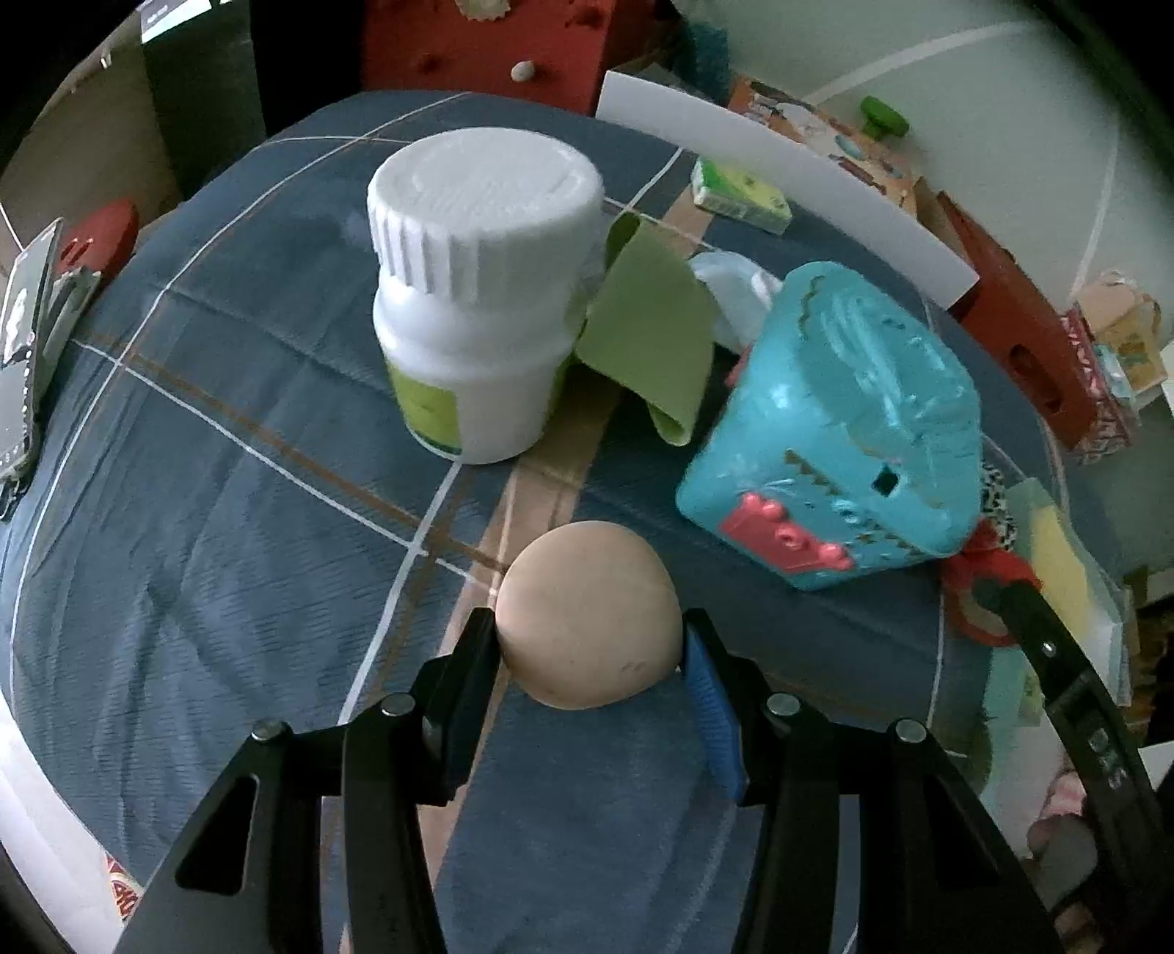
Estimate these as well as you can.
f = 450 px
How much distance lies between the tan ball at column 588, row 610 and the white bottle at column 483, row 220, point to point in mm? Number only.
89

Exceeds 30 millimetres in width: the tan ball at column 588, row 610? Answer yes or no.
yes

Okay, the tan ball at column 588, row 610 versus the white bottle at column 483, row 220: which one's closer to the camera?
white bottle

